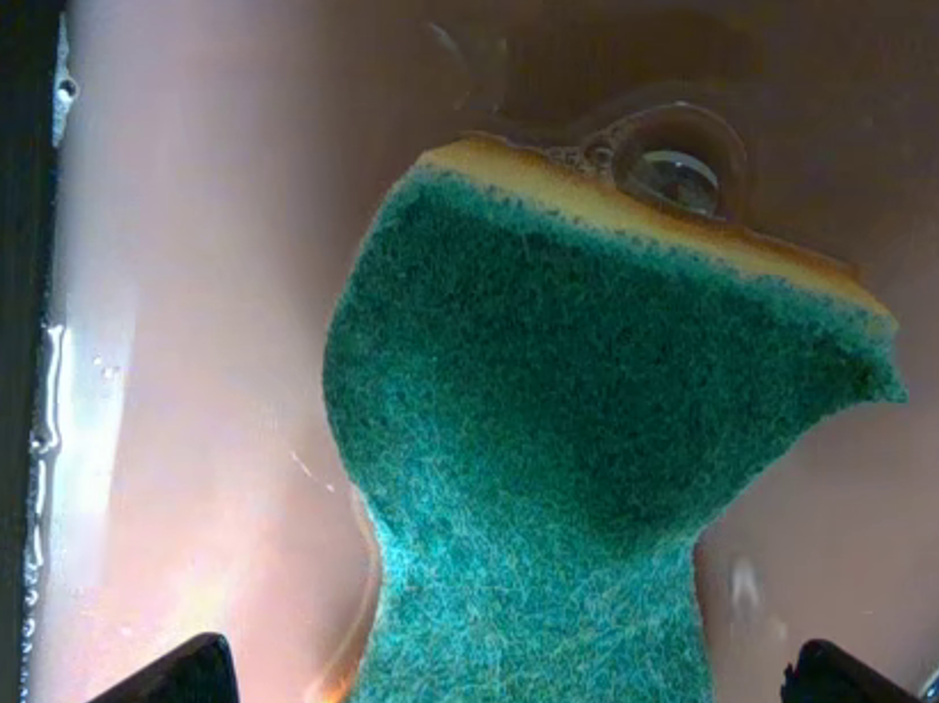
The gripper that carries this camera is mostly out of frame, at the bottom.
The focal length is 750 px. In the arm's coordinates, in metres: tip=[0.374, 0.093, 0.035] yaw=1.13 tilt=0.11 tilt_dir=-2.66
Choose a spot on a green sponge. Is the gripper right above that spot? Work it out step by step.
Green sponge: at (573, 479)
Where the gripper would land: (515, 605)
Error right in the picture ≈ 0.009 m
Error up in the picture ≈ 0.022 m
Picture right, in the arm's axes = (cos(yaw), sin(yaw)) = (cos(1.13), sin(1.13)) = (0.427, 0.904)
Picture up, in the arm's axes = (-sin(yaw), cos(yaw)) = (-0.904, 0.427)
Move = error right × picture right + error up × picture up = 0.009 × (0.427, 0.904) + 0.022 × (-0.904, 0.427) = (-0.016, 0.018) m
Target = tip + move = (0.374, 0.093) + (-0.016, 0.018) = (0.358, 0.111) m
Length of the move = √((-0.016)² + 0.018²) = 0.024 m
Lined up (within 0.02 m)? 0.024 ≥ 0.02, so no
